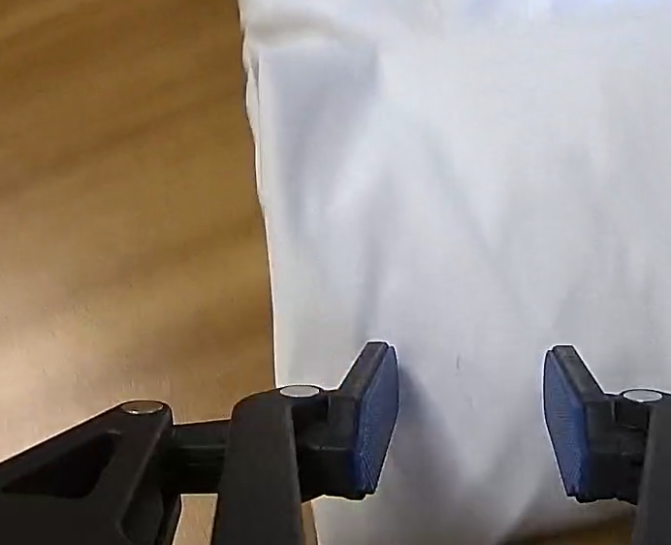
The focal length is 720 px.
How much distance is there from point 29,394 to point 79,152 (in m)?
0.116

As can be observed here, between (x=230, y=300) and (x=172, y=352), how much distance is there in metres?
0.031

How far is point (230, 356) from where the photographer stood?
0.880 ft

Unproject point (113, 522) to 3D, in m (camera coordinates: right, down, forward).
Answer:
(-0.024, 0.026, 0.071)

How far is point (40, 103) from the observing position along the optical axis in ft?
1.095

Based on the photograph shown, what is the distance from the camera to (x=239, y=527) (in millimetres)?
74

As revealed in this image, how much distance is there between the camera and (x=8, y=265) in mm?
287

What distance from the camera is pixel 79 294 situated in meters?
0.281

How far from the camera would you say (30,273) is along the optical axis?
28.5cm

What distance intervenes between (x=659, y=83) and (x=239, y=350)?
0.582 feet

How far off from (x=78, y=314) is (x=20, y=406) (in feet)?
0.144

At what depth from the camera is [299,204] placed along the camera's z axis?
0.672 feet

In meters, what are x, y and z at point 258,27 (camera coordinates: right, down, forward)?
(-0.037, -0.108, 0.311)

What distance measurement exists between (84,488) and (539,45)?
201 millimetres

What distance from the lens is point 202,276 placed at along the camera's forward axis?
0.285m

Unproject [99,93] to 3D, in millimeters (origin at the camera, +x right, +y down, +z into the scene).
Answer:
(-119, -83, 336)

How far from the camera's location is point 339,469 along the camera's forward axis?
0.103 metres
